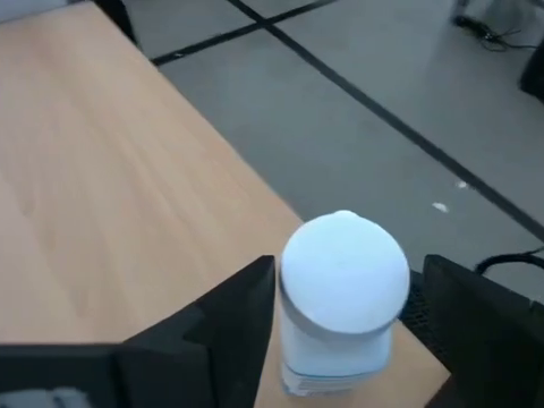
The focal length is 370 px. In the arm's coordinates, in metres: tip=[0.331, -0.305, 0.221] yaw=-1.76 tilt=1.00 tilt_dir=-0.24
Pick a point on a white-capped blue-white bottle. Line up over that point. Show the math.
White-capped blue-white bottle: at (343, 297)
Going straight down, the gripper lands at: (348, 269)
Gap right in the picture ≈ -0.002 m
Gap up in the picture ≈ -0.009 m
Picture right, in the arm's axes = (cos(yaw), sin(yaw)) = (cos(-1.76), sin(-1.76)) = (-0.188, -0.982)
Picture up, in the arm's axes = (-sin(yaw), cos(yaw)) = (0.982, -0.188)
Move = gap right × picture right + gap up × picture up = -0.002 × (-0.188, -0.982) + (-0.009) × (0.982, -0.188) = (-0.008, 0.004) m
Goal = tip + move = (0.331, -0.305) + (-0.008, 0.004) = (0.323, -0.301) m
Length of the move = √((-0.008)² + 0.004²) = 0.009 m
Lined up to begin with (within 0.02 m)? 0.009 < 0.02, so yes
